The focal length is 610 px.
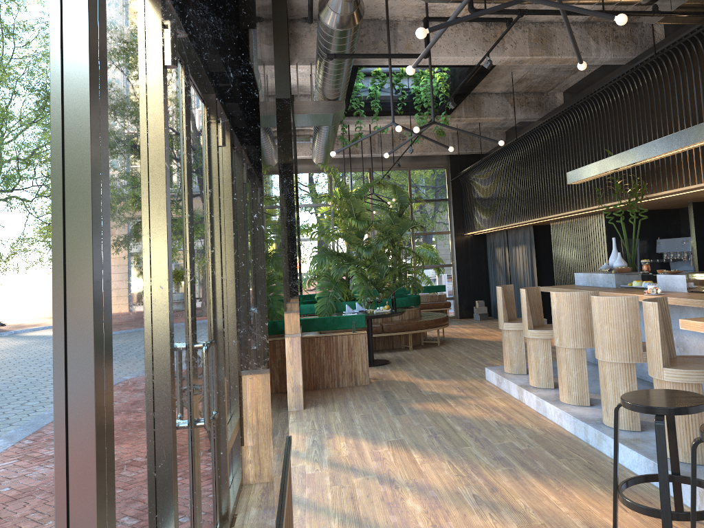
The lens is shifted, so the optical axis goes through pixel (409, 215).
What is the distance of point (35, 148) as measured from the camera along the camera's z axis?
1257mm

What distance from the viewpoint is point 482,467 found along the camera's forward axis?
424cm

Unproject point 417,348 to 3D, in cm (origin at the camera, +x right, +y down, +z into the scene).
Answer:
(13, 223, 1019)

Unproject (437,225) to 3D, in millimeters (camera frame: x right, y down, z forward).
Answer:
(679, 264, 15130)

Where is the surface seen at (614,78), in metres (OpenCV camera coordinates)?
(2.43, -1.63, 7.27)

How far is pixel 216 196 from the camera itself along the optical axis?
4.98 ft

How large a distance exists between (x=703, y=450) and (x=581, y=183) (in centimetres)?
541

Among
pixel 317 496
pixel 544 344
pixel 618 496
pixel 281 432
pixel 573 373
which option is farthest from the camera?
pixel 544 344

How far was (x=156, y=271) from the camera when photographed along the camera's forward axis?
4.85 ft

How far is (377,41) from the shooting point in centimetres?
750

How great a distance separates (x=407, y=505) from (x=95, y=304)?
111 inches

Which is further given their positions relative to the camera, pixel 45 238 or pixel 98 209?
pixel 98 209

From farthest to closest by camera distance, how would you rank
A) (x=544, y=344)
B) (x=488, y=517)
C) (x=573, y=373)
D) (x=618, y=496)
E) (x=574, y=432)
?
(x=544, y=344) > (x=573, y=373) > (x=574, y=432) > (x=488, y=517) > (x=618, y=496)

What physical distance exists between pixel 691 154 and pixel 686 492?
375 centimetres

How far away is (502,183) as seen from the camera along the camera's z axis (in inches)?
475

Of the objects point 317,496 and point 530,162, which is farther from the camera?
point 530,162

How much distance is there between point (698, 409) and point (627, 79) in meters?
5.08

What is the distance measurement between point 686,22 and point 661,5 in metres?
0.31

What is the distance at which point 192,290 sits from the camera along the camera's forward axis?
1491 millimetres

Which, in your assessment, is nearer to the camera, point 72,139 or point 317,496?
point 72,139

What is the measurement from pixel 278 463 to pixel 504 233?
470 inches

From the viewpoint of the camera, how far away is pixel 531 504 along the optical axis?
357 cm

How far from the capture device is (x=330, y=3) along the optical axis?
5096 mm
